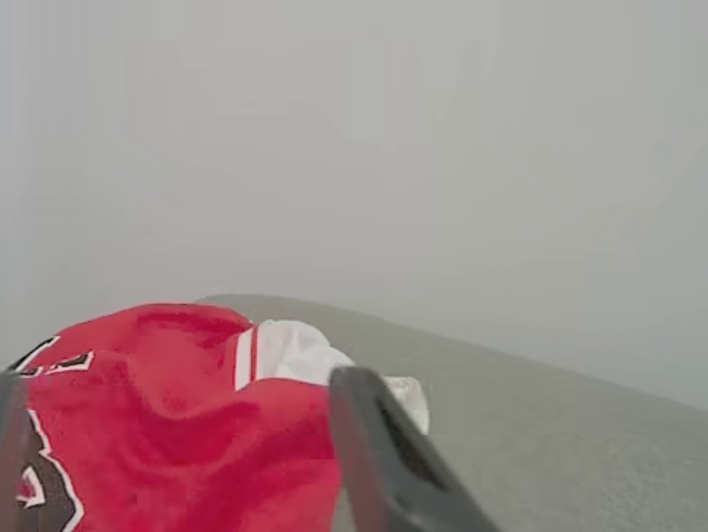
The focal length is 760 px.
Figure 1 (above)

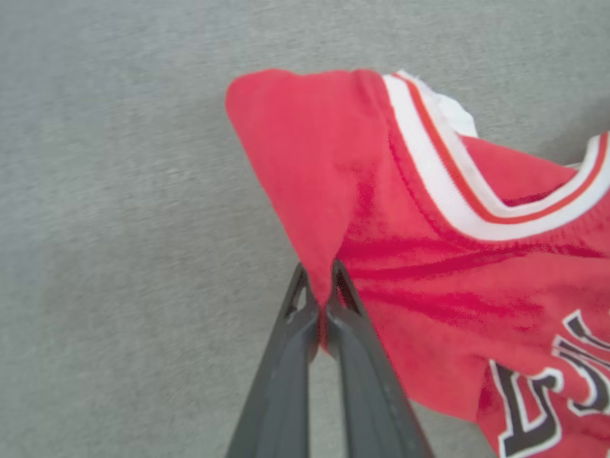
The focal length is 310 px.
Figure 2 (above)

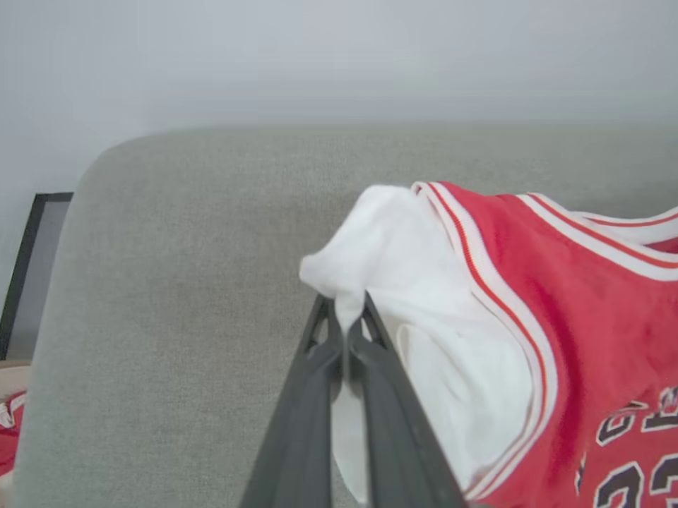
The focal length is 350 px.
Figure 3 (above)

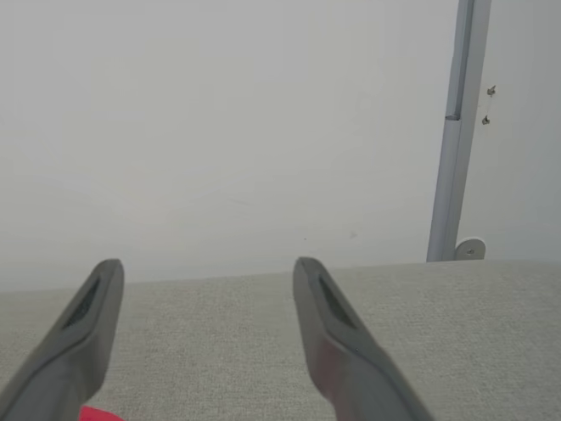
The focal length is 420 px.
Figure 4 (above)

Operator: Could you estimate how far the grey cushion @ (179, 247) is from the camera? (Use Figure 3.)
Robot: around 304 millimeters
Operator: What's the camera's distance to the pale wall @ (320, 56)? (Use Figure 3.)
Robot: around 374 millimeters
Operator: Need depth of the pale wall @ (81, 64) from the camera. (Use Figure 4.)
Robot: around 453 millimeters
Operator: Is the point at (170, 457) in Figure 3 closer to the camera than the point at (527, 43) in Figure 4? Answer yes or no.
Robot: yes
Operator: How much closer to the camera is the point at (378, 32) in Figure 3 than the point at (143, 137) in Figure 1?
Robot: 365 millimeters
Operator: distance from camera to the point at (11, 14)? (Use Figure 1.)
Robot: around 707 millimeters
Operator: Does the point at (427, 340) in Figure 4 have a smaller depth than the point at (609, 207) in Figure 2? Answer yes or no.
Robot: no
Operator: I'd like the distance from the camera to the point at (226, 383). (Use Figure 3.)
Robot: around 267 millimeters
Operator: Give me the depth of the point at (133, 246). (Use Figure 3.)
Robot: around 309 millimeters
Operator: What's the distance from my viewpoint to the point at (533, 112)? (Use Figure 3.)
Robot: around 460 millimeters
